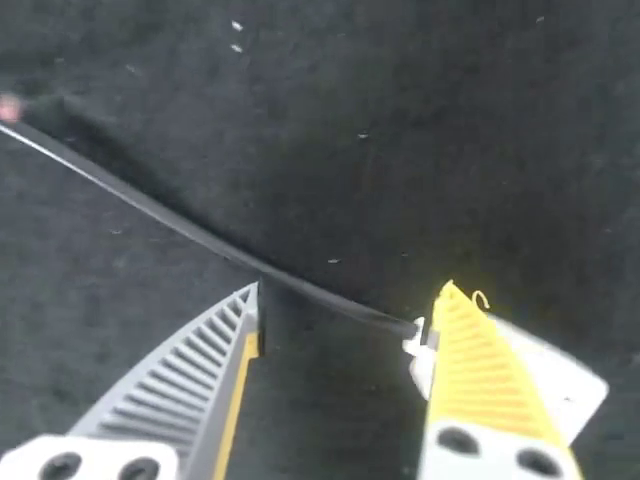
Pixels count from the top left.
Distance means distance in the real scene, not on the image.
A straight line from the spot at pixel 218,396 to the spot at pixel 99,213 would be 7 centimetres long.
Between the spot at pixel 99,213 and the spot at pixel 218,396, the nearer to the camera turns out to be the spot at pixel 218,396.
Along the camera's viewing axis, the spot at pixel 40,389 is 14 centimetres out.
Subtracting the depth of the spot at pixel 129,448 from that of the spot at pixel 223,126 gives 6 centimetres.
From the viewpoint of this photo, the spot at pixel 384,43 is 13 centimetres away.
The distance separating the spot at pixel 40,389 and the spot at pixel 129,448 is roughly 9 centimetres.
